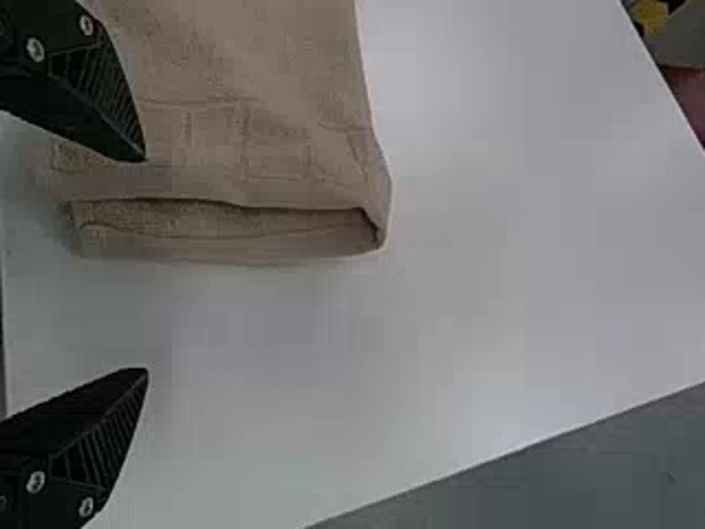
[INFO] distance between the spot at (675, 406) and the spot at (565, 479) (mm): 533
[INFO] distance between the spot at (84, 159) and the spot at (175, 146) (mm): 44
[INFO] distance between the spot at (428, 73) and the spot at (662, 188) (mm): 246
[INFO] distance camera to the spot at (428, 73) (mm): 370
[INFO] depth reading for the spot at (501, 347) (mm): 300
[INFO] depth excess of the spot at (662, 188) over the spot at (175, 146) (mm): 202
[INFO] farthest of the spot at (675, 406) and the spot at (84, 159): spot at (675, 406)
